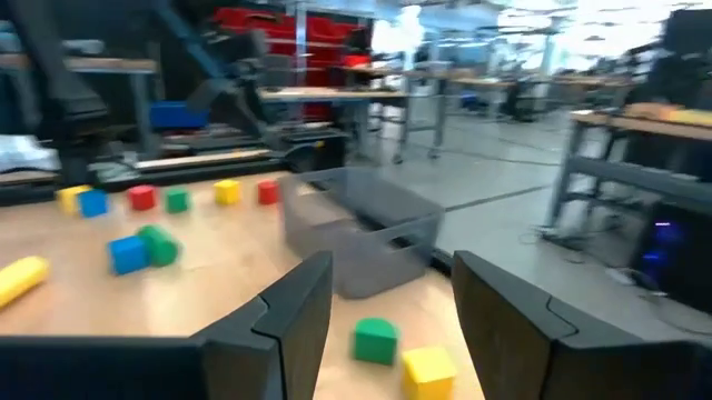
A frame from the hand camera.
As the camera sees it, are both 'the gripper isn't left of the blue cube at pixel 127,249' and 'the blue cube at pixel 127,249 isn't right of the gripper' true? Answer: yes
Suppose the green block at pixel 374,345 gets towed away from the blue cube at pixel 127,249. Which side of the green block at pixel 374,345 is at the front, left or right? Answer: right
